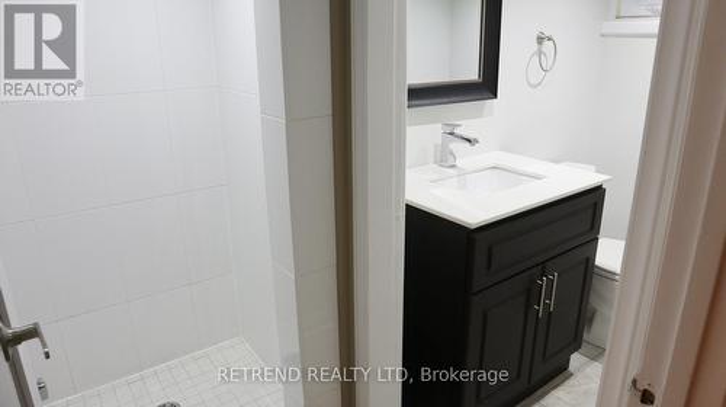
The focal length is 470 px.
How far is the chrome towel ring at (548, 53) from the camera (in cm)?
218.8
